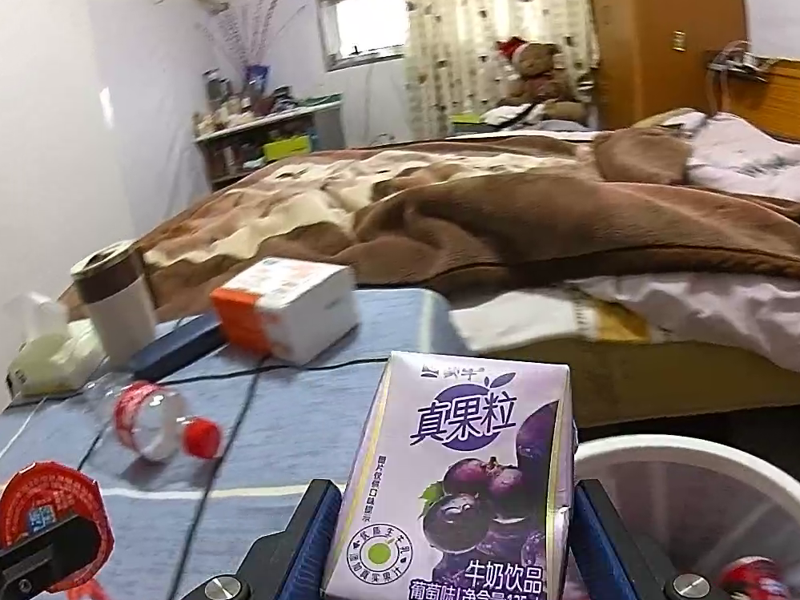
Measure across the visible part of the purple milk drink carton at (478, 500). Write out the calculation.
Real size ≈ 5.0 cm
Opposite edges: (347, 486), (569, 511)
Size in pixels = √((569 - 347)² + (511 - 486)²) = 223 px
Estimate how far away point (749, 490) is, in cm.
27.6
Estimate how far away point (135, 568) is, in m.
0.266
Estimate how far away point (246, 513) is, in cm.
30.3
